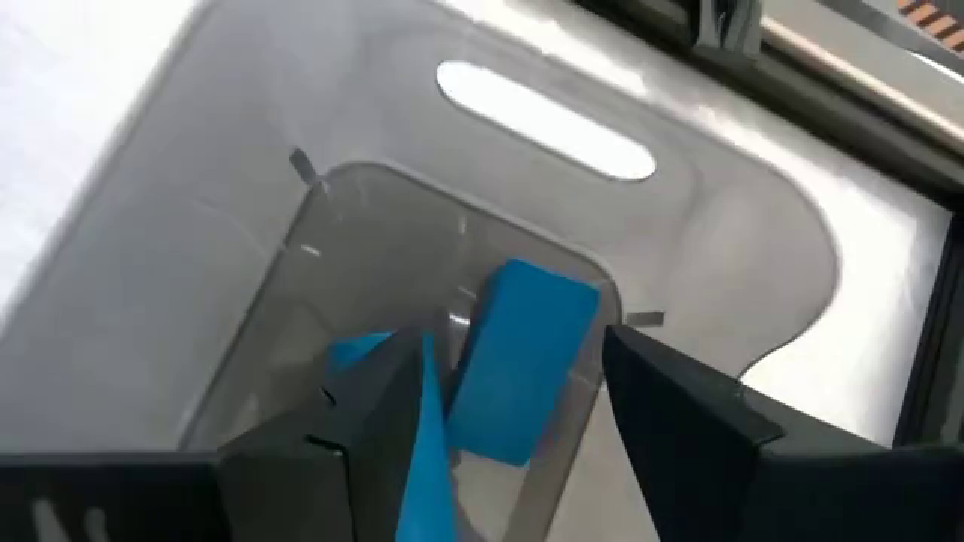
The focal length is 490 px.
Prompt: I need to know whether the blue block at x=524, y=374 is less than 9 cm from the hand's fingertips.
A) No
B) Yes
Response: B) Yes

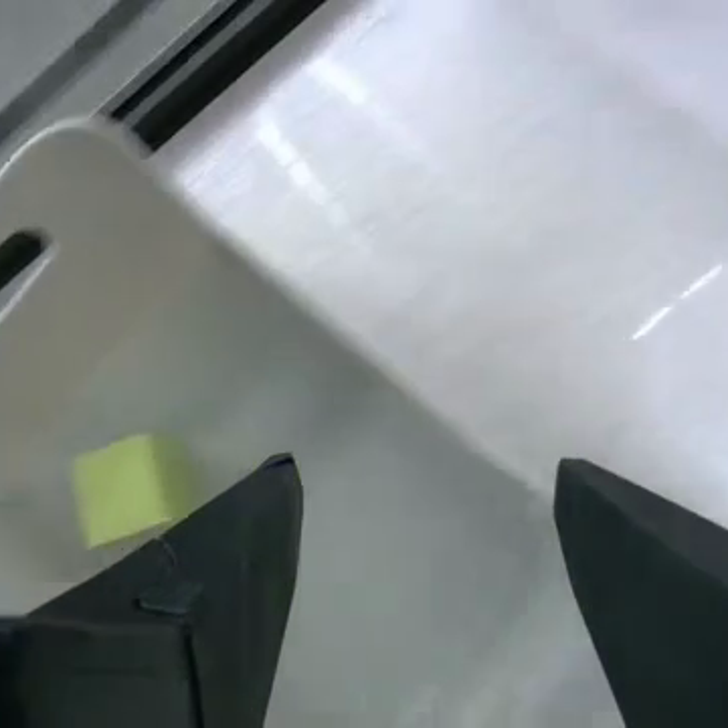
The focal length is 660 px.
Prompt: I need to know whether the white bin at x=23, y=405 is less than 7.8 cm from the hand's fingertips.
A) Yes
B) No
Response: B) No

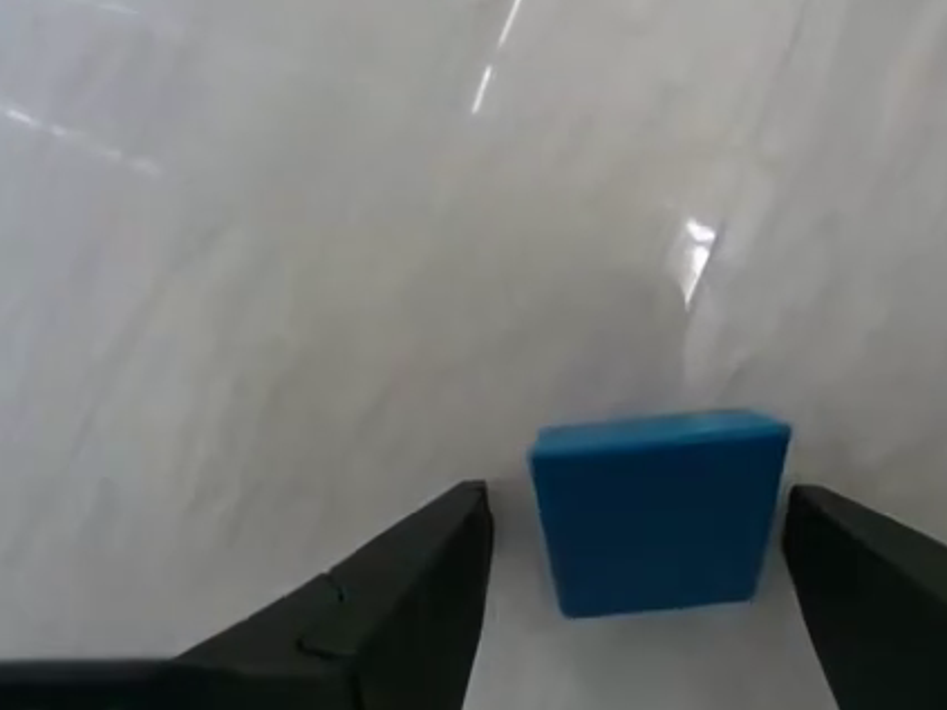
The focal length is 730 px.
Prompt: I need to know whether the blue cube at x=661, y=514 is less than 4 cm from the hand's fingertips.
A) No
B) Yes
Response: B) Yes

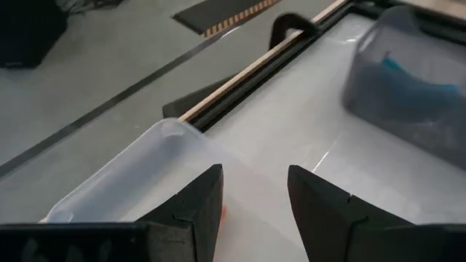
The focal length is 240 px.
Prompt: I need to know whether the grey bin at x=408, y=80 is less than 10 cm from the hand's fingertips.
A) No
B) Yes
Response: A) No

